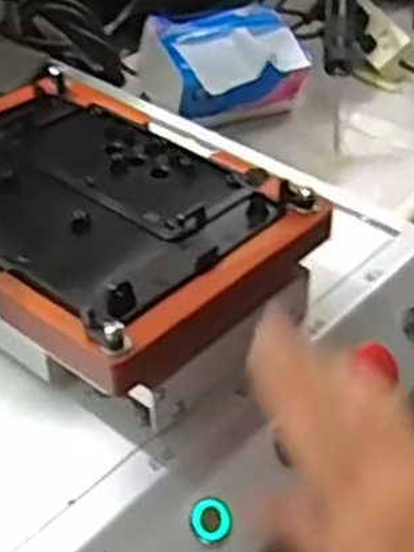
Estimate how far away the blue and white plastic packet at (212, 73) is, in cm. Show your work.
Edges: (136, 78), (310, 57)
Physical size ~ 18.7 cm
Apparent size = sqrt((310 - 136)**2 + (78 - 57)**2) = 175 px
Focal length ~ 870 px
Distance from the camera = focal length * physical size / apparent size = 870 * 18.7 / 175 = 93.0 cm
